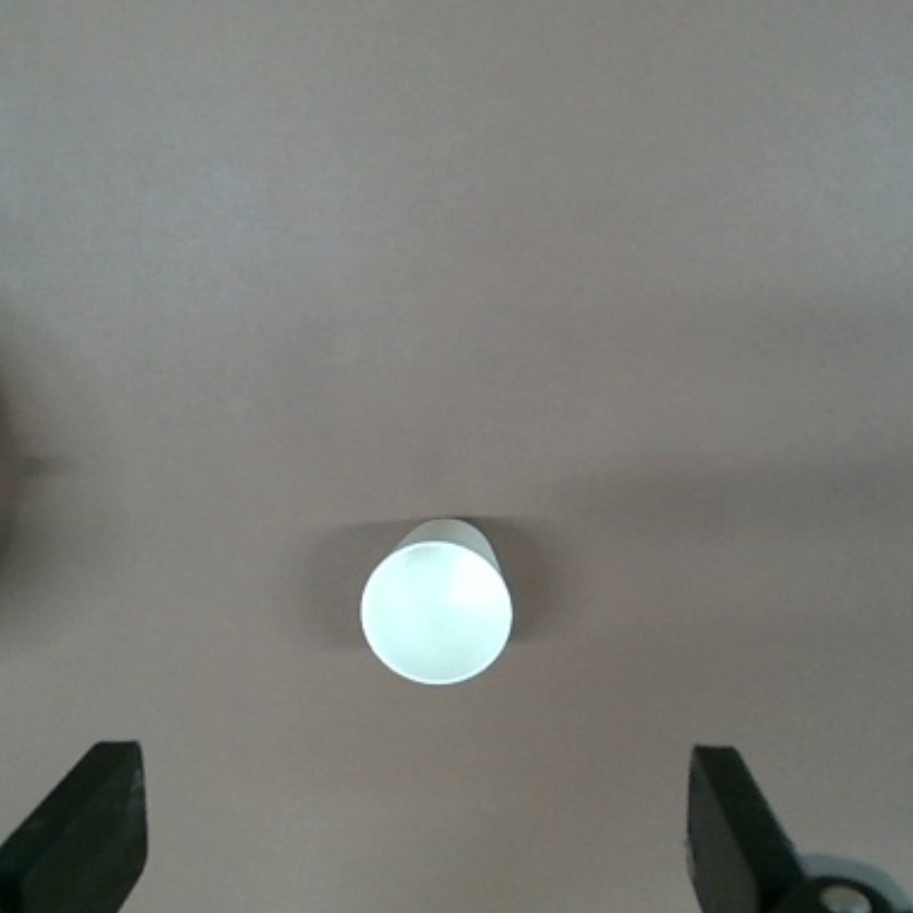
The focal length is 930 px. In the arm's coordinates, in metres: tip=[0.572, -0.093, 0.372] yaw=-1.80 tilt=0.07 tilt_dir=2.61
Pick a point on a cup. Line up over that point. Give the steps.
Cup: at (437, 609)
Going straight down, the gripper lands at: (471, 449)
Gap right in the picture ≈ -0.016 m
Gap up in the picture ≈ -0.065 m
Picture right, in the arm's axes = (cos(yaw), sin(yaw)) = (cos(-1.80), sin(-1.80)) = (-0.227, -0.974)
Picture up, in the arm's axes = (-sin(yaw), cos(yaw)) = (0.974, -0.227)
Move = gap right * picture right + gap up * picture up = -0.016 * (-0.227, -0.974) + (-0.065) * (0.974, -0.227) = (-0.060, 0.030) m
Goal = tip + move = (0.572, -0.093) + (-0.060, 0.030) = (0.512, -0.063) m
Length of the move = sqrt((-0.060)^2 + 0.030^2) = 0.067 m
Lined up before the move (within 0.02 m)? 0.067 >= 0.02, so no
